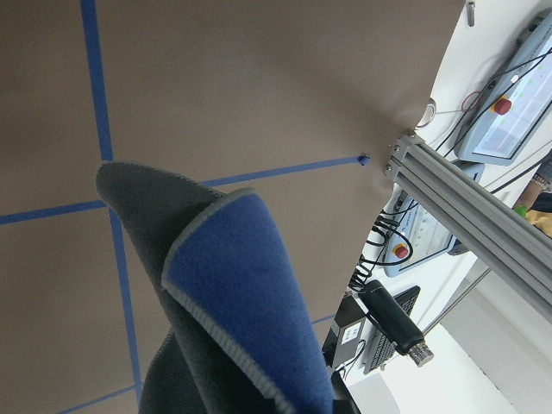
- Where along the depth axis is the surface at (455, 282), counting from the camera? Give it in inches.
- I'd say 54.5 in.
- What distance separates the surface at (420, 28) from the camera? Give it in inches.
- 17.8 in from the camera.
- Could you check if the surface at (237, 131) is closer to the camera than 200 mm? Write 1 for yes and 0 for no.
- 0
